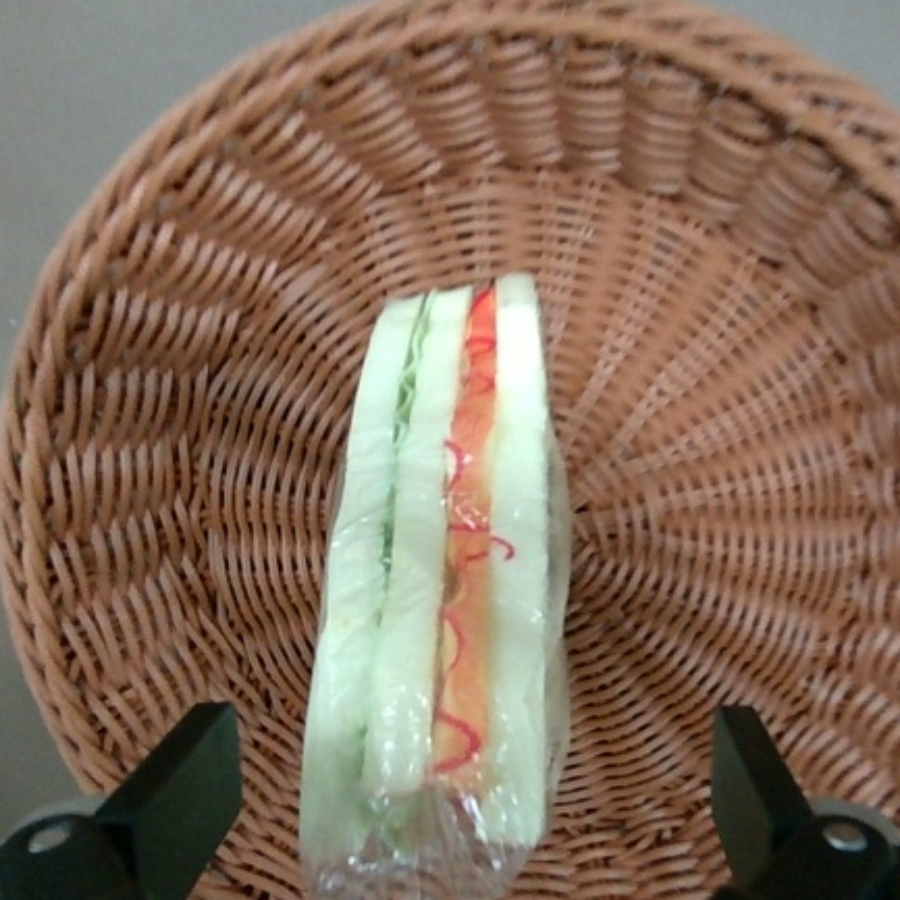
[request] Distance from the end of the fingers to the sandwich at (443, 597), please.
[reply] 0.026 m
[request] Along the direction of approach, how far does the basket at (807, 472) lie ahead of the tips?
[reply] 0.093 m
[request] how far should the hand go to the side and up or down to be in front of the basket at (807, 472)
[reply] right 0.095 m; up 0.033 m
